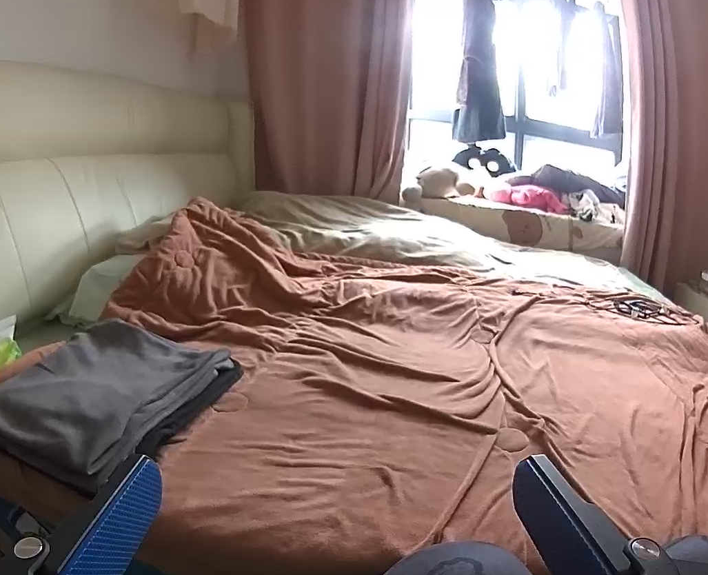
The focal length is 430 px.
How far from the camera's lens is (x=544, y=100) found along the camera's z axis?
6.695ft

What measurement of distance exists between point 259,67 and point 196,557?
6.275 feet

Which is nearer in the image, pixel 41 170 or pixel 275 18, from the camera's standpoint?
pixel 41 170

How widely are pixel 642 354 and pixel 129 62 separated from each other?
5.366 ft

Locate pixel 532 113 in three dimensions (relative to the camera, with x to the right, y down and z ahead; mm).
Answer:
(989, -982, 2080)

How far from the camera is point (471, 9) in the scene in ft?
5.903

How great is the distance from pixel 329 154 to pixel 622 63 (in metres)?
1.711

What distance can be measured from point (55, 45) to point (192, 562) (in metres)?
1.187

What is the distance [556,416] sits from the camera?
567 mm

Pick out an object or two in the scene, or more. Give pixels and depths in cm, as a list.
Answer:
- headboard (54, 185): 79.9 cm

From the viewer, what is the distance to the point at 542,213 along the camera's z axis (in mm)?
1873

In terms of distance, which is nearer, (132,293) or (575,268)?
(132,293)

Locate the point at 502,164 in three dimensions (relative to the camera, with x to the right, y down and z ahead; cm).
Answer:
(84.3, -70.9, 224.9)

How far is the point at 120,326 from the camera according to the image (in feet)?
2.086

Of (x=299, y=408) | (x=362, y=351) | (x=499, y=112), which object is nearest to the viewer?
(x=299, y=408)

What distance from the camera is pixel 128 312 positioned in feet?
2.507

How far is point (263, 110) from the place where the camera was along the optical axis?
1.784 metres

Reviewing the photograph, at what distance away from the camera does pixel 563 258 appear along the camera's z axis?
166.1cm
